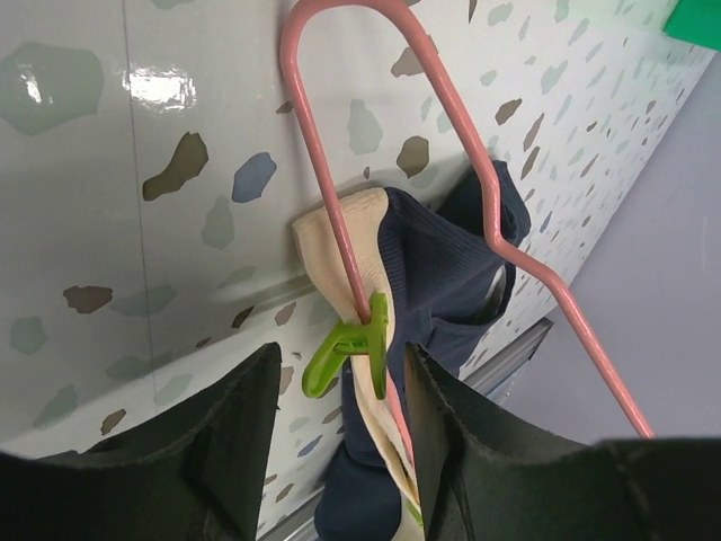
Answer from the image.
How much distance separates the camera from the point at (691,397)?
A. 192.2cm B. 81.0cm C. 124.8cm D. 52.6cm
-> D
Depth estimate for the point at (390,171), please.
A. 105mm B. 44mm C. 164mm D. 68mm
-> C
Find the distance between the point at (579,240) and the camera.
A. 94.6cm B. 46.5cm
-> B
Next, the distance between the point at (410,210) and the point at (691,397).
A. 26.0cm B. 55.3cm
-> B
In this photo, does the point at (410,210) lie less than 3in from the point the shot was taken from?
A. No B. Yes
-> A
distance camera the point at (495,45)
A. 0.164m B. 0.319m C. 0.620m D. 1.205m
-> A
